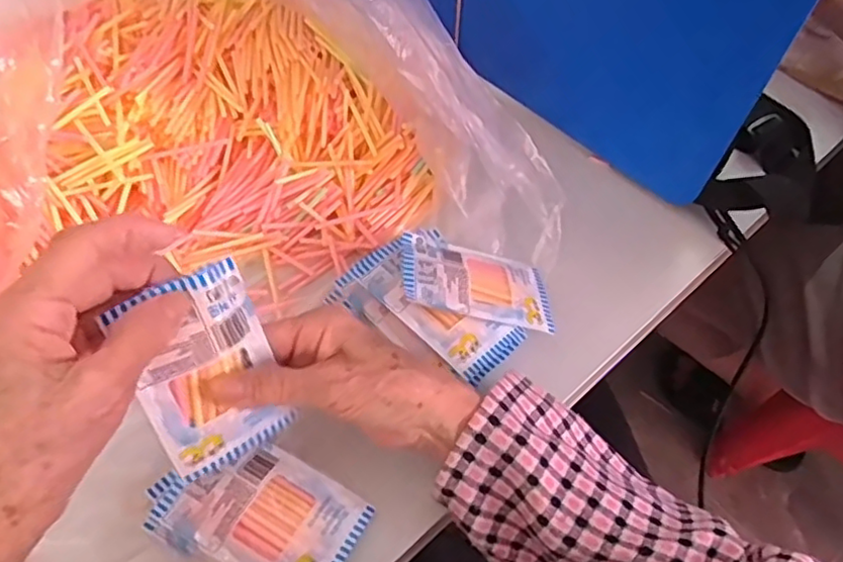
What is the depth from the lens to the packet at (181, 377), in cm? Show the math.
Opposite edges: (155, 285), (241, 456)
Physical size across the view ~ 9.5 cm
Size in the image = sqrt((241 - 155)**2 + (456 - 285)**2) = 191 px
Focal length ~ 620 px
Distance = focal length * physical size / size in the image = 620 * 9.5 / 191 = 30.8 cm
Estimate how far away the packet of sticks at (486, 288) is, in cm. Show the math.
Opposite edges: (401, 263), (550, 311)
Physical size across the view ~ 10.6 cm
Size in the image = sqrt((550 - 401)**2 + (311 - 263)**2) = 157 px
Distance = focal length * physical size / size in the image = 620 * 10.6 / 157 = 41.9 cm
